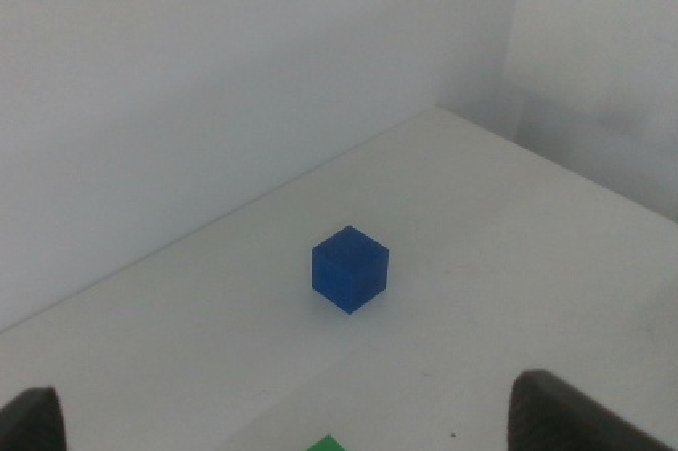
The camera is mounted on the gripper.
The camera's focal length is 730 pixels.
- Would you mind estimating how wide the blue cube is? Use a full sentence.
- The blue cube measures 75 millimeters across.
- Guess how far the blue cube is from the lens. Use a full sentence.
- In this image, the depth of the blue cube is roughly 657 millimeters.
